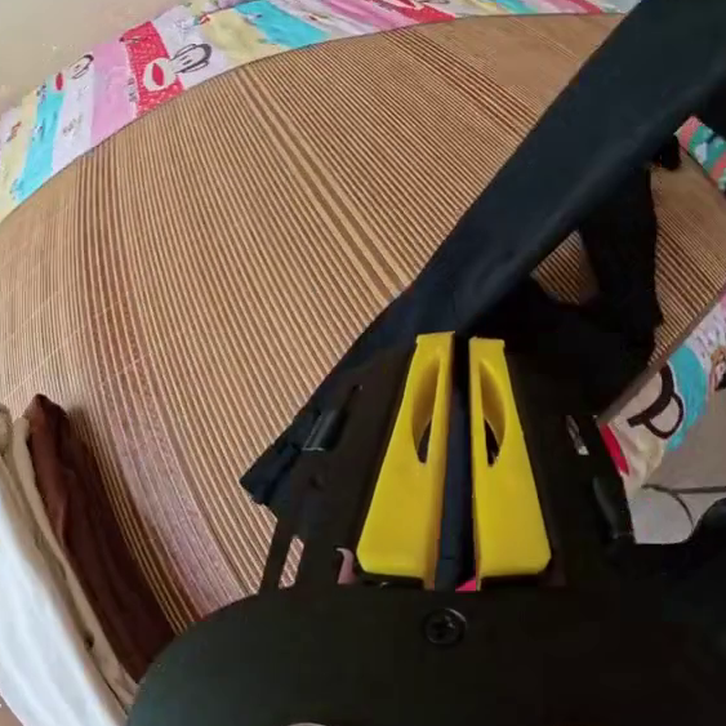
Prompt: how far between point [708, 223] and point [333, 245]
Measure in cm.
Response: They're about 53.7 cm apart.

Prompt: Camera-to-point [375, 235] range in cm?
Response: About 37.4 cm from the camera.

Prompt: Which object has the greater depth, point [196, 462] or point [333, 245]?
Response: Point [333, 245], by depth.

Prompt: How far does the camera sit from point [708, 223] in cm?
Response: 34.1 cm.

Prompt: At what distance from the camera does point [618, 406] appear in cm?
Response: Point [618, 406] sits about 28.4 cm away.

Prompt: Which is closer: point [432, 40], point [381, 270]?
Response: It's point [381, 270].

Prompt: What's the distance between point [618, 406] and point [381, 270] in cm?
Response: Just about 27.2 cm.

